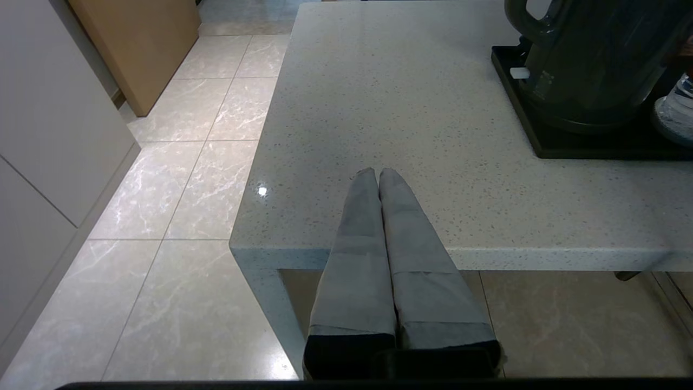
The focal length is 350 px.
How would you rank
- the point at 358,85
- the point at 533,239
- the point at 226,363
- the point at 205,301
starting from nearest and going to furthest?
the point at 533,239
the point at 358,85
the point at 226,363
the point at 205,301

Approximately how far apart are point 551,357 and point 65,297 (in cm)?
158.6

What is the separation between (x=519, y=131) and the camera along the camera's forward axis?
1.447 feet

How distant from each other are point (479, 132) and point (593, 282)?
3.339ft

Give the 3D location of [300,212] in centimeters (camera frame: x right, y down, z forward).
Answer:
(-4.6, 1.4, 36.4)

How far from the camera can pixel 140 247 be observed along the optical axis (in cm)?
135.3

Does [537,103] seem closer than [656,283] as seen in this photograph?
Yes

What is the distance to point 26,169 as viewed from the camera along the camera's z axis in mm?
1159

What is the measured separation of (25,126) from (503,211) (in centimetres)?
148.0

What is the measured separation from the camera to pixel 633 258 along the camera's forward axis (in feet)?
1.090

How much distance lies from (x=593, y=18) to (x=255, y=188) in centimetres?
38.7

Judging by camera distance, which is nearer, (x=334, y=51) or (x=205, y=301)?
(x=334, y=51)

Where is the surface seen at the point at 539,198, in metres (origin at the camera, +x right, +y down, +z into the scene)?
(0.204, -0.001, 0.369)

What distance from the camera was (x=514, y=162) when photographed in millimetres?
406

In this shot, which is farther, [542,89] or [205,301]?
[205,301]

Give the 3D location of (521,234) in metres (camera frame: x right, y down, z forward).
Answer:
(0.170, 0.034, 0.340)

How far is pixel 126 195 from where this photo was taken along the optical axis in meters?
1.537

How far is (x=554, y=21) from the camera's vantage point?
378 millimetres

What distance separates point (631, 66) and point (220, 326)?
1185mm

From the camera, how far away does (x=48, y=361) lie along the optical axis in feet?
3.561

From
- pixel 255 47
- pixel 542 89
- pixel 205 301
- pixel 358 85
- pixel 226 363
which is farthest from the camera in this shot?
pixel 255 47

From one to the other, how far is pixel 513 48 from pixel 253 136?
1.453 m

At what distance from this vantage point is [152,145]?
1773mm
